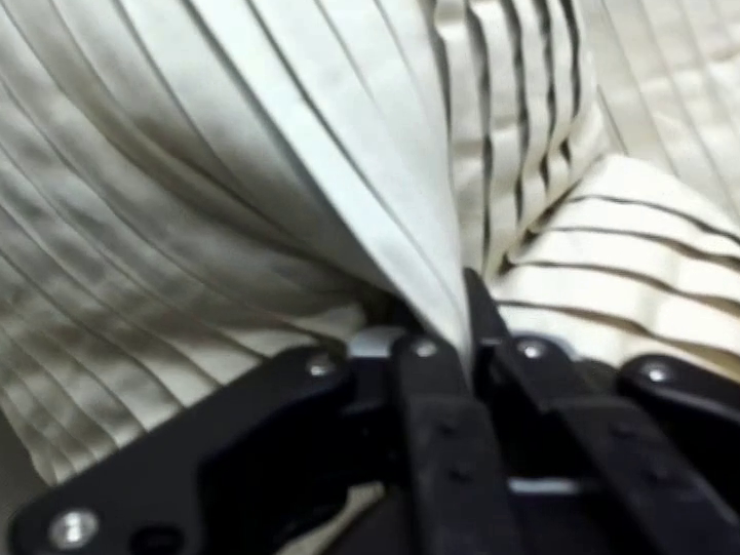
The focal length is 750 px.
Along the camera's viewing axis, the point at x=29, y=521 is 8.4 centimeters out.
The point at x=625, y=427 lies at a distance from the point at x=57, y=502 of about 7.3 centimeters.
The camera sees the point at x=719, y=4 at a depth of 30.4 centimeters.
The distance from the camera to the point at x=602, y=387 comes out to 13.1 centimeters.
distance from the point at x=29, y=521 to the point at x=719, y=4 is roughly 31.0 centimeters
